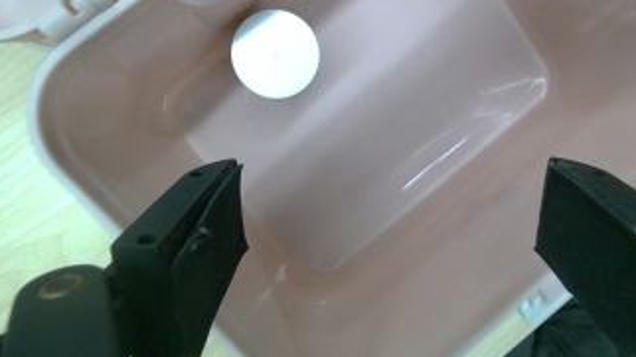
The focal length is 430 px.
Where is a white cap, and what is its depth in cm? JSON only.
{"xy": [275, 54], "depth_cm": 19.6}
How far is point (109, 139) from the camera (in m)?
0.162
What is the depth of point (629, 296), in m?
0.073
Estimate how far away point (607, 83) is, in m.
0.229
